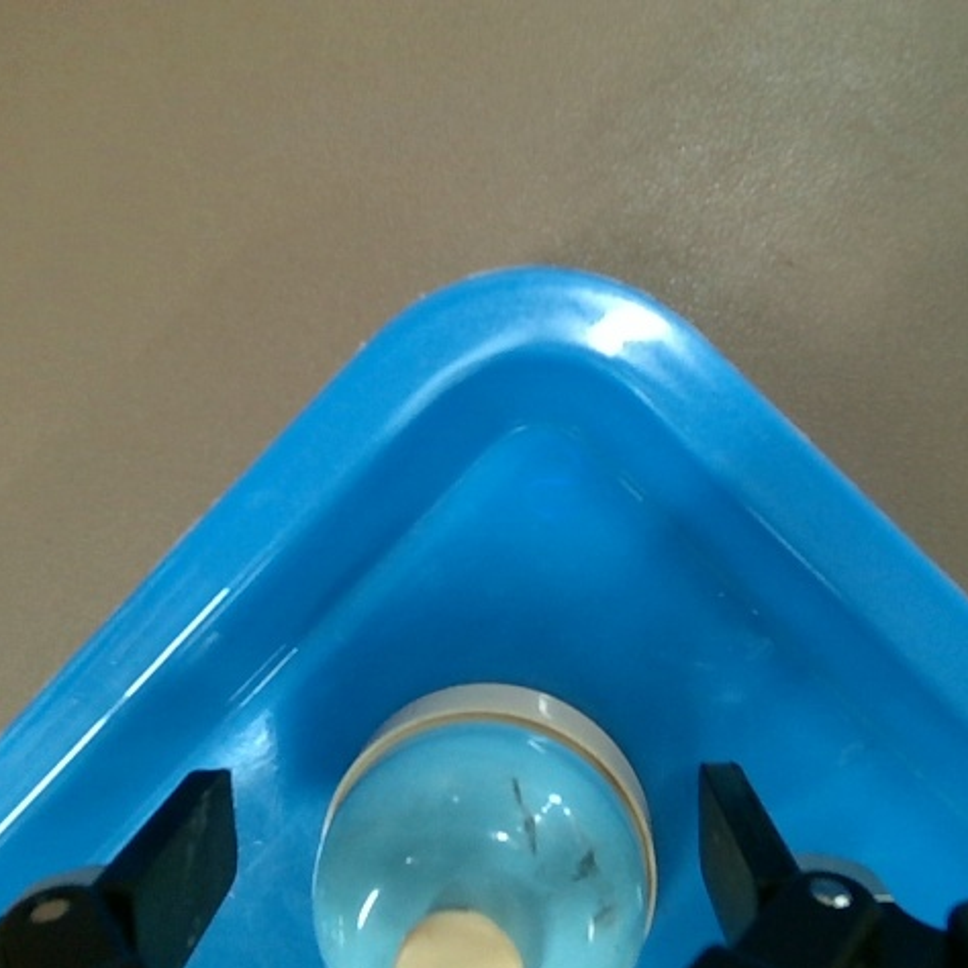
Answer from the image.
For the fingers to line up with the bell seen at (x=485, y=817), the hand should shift 5 mm to the right.
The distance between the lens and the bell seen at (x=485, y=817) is 129 mm.
